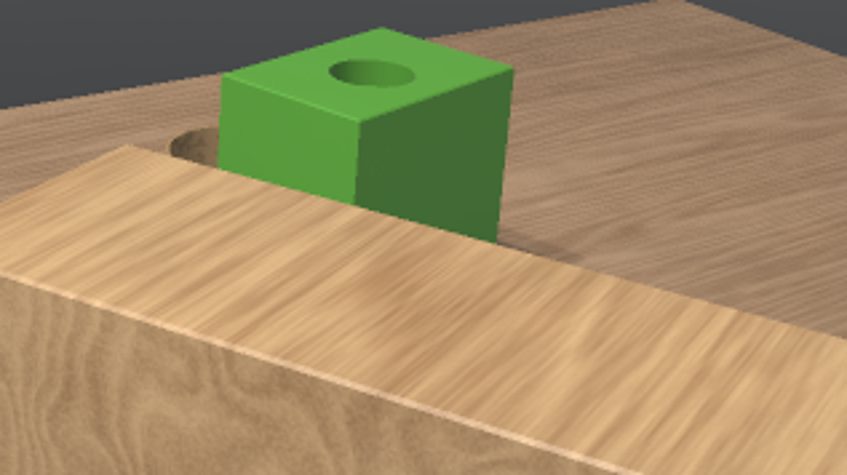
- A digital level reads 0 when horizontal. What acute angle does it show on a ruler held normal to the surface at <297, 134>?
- 0 deg.
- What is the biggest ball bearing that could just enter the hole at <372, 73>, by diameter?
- 23 millimetres.
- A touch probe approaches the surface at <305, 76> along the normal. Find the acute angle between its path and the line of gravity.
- 0 deg.
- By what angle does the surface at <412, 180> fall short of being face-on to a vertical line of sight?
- 90 deg.
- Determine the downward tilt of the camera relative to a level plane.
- 23 deg.
